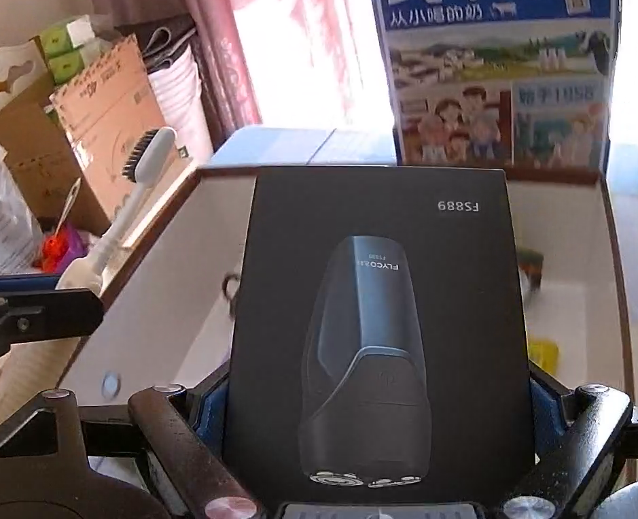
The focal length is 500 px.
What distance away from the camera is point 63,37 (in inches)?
45.93

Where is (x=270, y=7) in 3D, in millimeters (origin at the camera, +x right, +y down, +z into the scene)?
(-167, -768, 1423)

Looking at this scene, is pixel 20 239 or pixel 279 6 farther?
pixel 279 6

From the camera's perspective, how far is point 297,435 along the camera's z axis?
109mm

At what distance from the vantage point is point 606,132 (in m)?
0.437

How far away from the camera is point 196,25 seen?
1.455 m

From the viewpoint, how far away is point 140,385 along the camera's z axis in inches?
15.15

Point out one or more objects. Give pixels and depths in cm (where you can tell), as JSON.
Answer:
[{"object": "black shaver box", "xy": [380, 302], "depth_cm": 11.9}, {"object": "toothbrush", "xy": [136, 179]}]

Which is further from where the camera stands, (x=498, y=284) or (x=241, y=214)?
(x=241, y=214)

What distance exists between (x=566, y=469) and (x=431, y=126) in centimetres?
44.1

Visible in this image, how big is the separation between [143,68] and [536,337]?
127.7cm

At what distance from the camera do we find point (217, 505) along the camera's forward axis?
61 millimetres

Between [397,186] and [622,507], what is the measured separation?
100 millimetres

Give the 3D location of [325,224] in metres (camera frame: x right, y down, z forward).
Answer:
(0.002, -0.009, 0.132)

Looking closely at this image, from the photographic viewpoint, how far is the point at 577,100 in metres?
0.419

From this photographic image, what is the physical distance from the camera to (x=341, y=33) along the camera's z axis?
1.426 meters

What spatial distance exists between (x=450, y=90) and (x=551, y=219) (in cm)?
16.1
